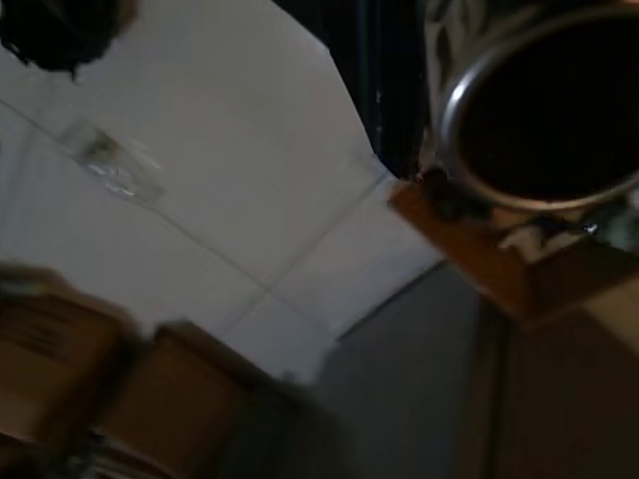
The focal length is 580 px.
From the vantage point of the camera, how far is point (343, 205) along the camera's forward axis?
40.27 inches

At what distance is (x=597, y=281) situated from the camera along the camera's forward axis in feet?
2.518

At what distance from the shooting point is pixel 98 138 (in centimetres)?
109.5

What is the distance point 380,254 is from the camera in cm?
106.3

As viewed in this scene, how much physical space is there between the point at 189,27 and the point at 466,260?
550 millimetres

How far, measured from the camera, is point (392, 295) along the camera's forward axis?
43.93 inches

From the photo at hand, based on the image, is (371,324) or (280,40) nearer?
(280,40)

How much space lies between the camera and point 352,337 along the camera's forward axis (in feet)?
3.805

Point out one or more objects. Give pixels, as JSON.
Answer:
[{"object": "round metal-rimmed bin", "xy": [584, 100]}]

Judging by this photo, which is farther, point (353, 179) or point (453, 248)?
point (353, 179)

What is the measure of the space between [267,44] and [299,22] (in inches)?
2.62

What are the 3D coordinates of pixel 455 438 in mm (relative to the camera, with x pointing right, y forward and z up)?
(158, 663, -232)

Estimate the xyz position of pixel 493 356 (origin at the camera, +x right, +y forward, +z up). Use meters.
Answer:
(0.234, 0.764, -0.159)

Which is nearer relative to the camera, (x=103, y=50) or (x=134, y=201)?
(x=103, y=50)

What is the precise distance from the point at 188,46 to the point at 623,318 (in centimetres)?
86.2

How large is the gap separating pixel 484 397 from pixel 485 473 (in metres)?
0.096

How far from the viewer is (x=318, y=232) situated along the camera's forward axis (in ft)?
3.546

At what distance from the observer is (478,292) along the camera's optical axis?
0.826 meters
